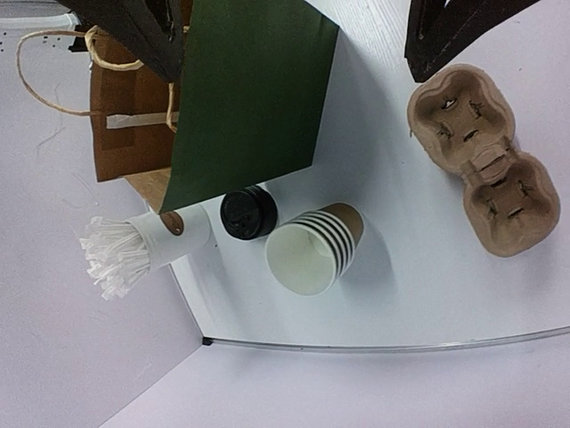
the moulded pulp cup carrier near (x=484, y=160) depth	264 millimetres
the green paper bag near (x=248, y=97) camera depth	240 millimetres
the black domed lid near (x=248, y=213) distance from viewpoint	473 millimetres
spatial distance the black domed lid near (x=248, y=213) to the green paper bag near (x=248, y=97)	253 millimetres
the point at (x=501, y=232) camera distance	294 millimetres
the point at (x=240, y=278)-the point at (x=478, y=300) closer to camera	The point at (x=478, y=300)
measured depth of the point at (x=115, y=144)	259 millimetres
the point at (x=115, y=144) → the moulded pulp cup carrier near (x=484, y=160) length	373 millimetres
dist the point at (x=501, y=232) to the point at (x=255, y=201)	347 millimetres
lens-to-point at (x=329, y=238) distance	314 millimetres
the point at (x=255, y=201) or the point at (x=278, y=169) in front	The point at (x=278, y=169)
